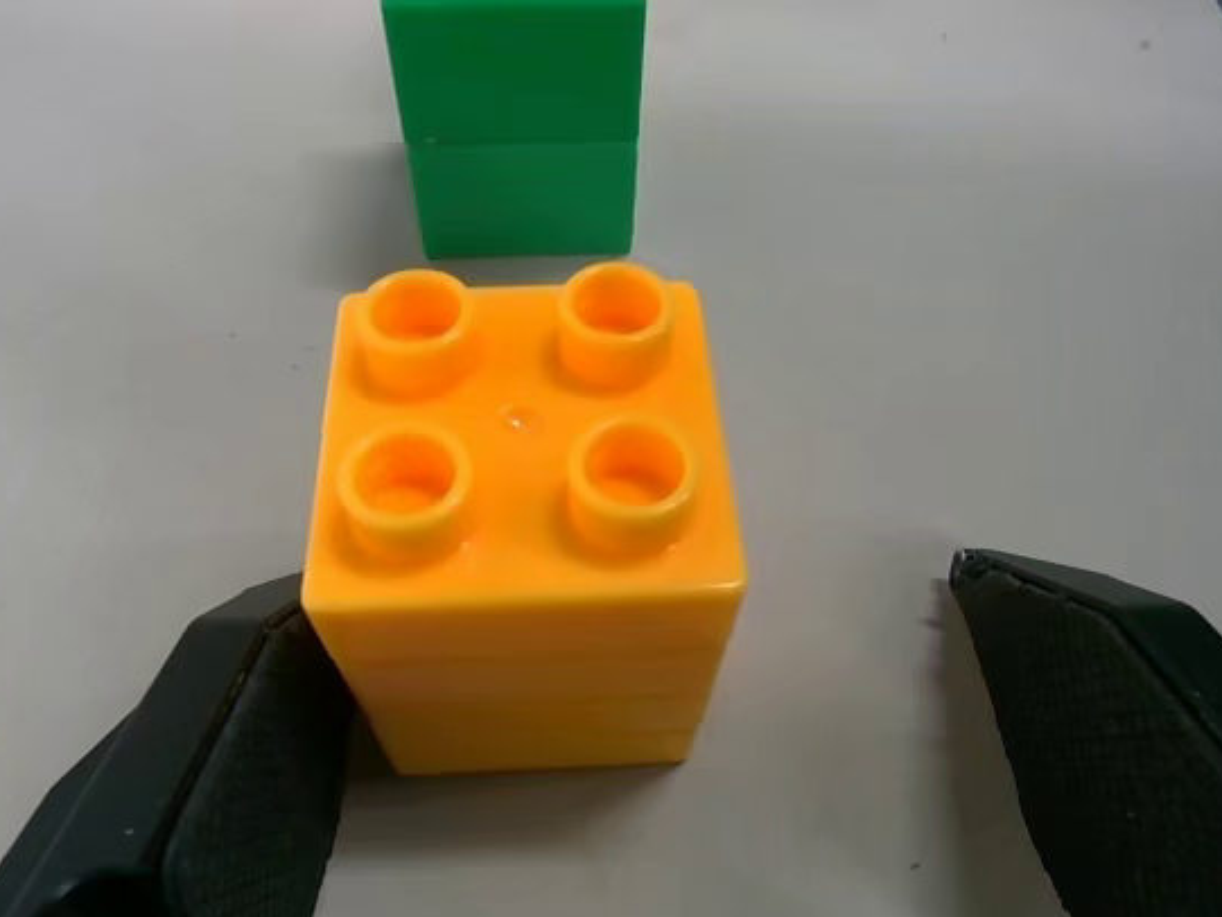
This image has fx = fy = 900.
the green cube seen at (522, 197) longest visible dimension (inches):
1.1
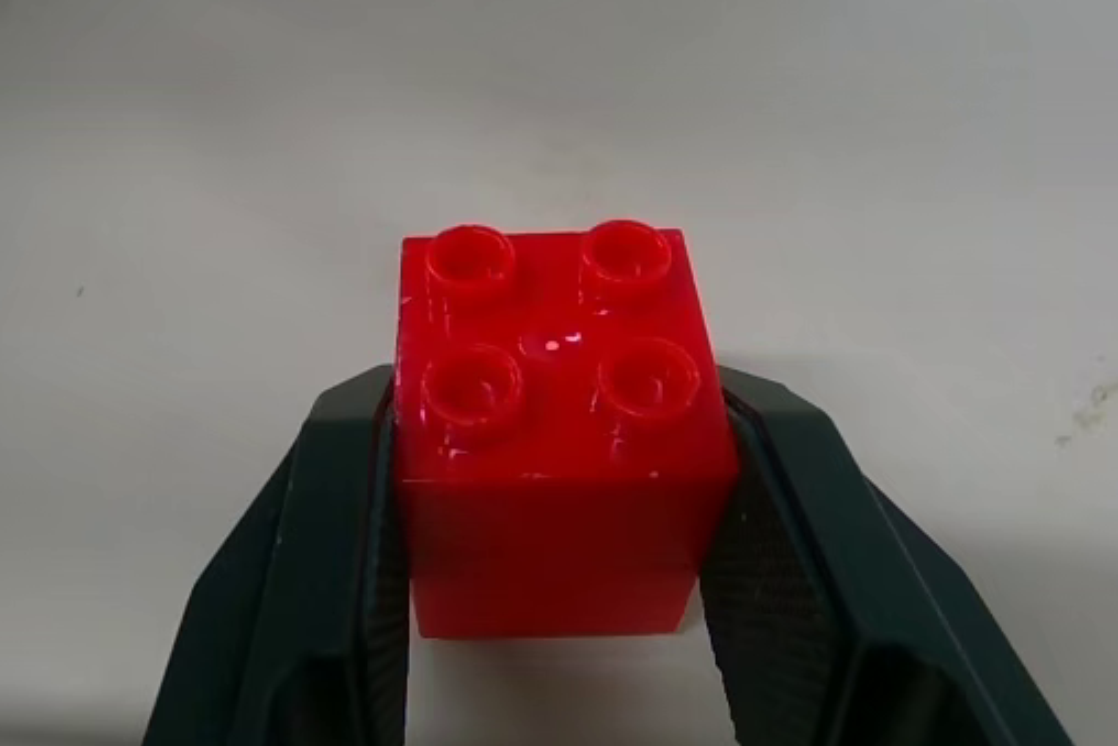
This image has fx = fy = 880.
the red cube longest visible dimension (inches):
1.7
